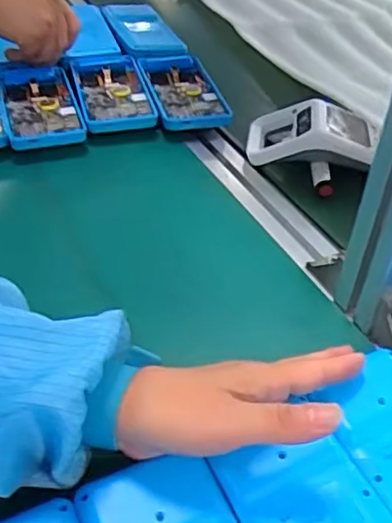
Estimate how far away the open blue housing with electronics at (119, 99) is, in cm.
65.7
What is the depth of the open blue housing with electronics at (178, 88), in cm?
67.1
